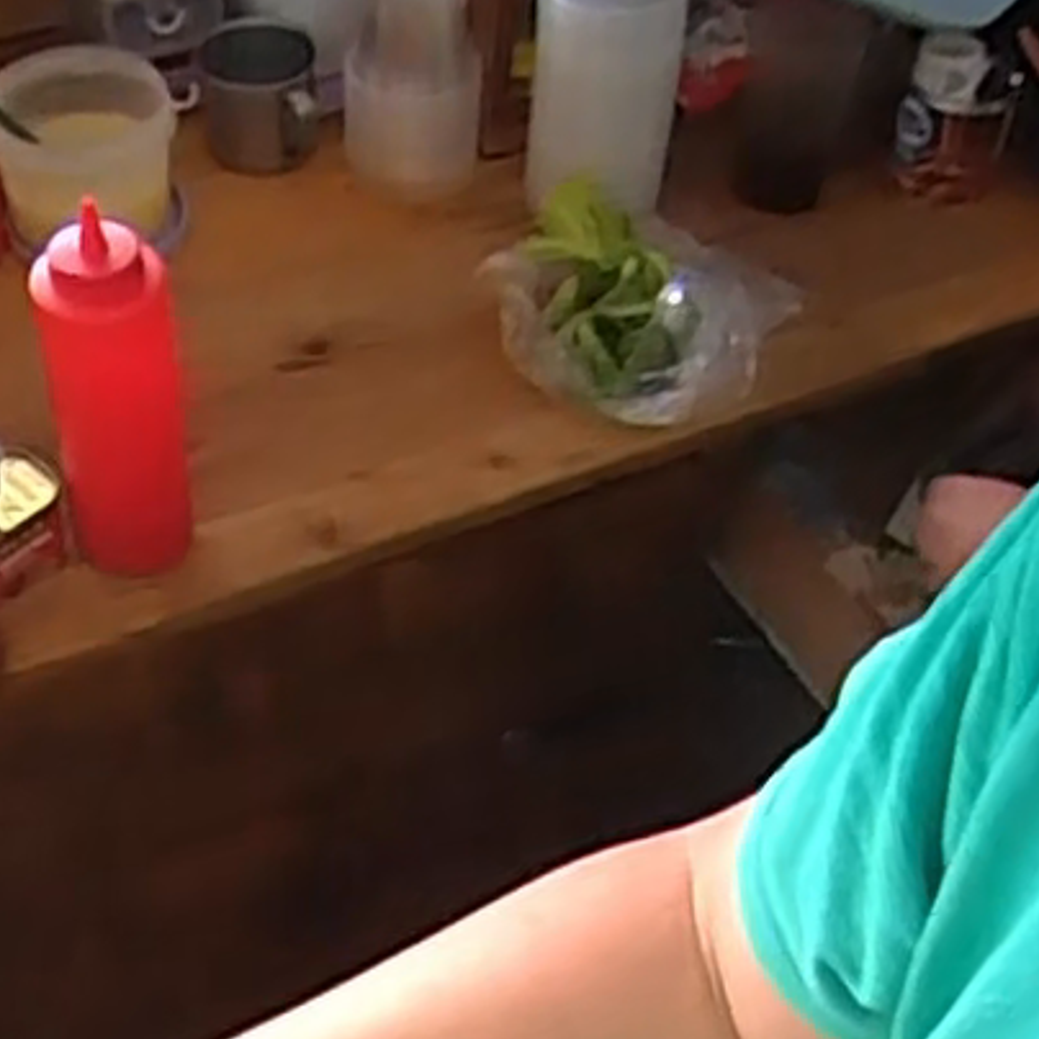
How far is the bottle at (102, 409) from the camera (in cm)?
85.5
